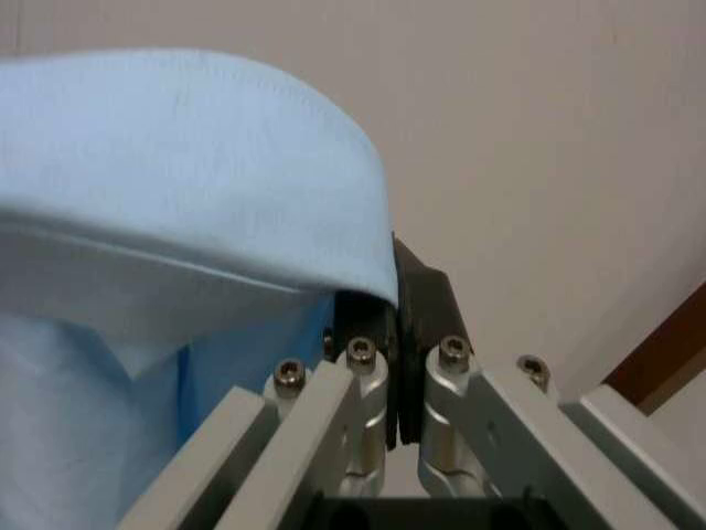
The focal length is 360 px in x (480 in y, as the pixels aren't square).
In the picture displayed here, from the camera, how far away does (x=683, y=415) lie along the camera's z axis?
496 millimetres

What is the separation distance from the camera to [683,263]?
1.350 feet

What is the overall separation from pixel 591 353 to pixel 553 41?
0.303 metres

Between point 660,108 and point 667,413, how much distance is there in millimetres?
339

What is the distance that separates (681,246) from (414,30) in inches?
14.11

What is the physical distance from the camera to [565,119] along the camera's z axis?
359 mm

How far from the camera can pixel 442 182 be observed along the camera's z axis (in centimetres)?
38.7

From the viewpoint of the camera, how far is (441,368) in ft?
0.290

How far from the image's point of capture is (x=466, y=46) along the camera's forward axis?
338 millimetres

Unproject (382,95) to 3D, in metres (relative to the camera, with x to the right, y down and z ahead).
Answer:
(0.033, -0.128, 0.357)

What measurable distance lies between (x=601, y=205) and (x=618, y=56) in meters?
0.115

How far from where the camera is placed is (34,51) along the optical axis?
35.3 cm

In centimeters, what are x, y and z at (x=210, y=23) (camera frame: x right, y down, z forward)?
(-13.3, -17.3, 33.8)

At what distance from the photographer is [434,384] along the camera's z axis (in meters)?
0.087

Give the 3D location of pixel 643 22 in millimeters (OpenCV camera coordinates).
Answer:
(270, -168, 325)

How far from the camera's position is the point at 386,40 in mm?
339

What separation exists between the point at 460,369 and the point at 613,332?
476 mm

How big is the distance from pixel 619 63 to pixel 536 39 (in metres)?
0.083
